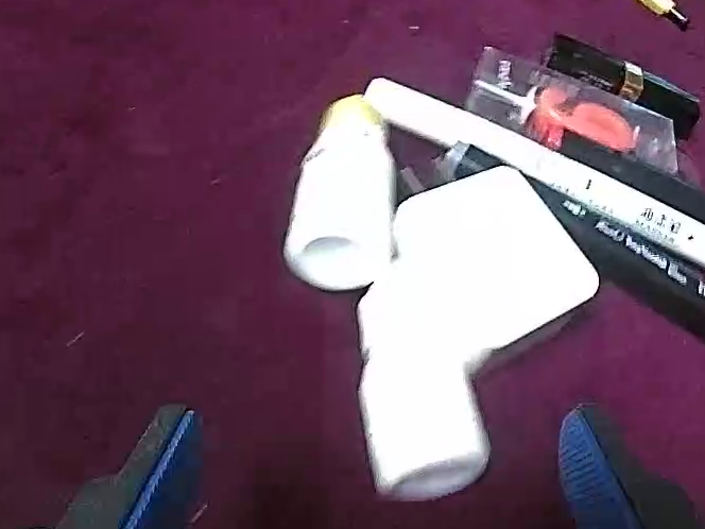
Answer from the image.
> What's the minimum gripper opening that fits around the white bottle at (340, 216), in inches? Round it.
1 in
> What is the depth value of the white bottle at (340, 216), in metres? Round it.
0.17 m
